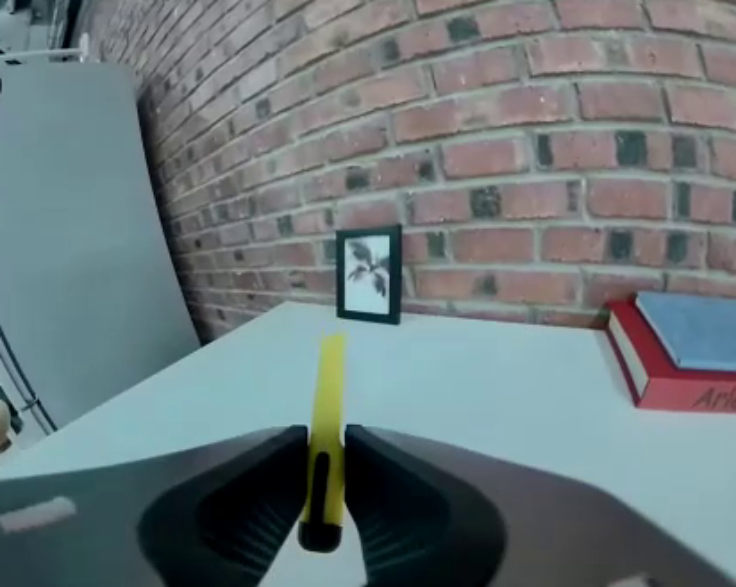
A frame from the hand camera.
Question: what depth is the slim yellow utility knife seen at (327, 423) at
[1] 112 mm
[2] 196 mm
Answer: 1

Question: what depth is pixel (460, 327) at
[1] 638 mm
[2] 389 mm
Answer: 2

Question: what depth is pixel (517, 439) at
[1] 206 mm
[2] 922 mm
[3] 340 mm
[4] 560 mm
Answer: 1

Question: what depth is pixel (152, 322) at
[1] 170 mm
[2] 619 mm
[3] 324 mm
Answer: 2

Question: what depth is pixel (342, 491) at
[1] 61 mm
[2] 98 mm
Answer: 2

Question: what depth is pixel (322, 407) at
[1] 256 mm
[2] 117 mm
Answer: 2

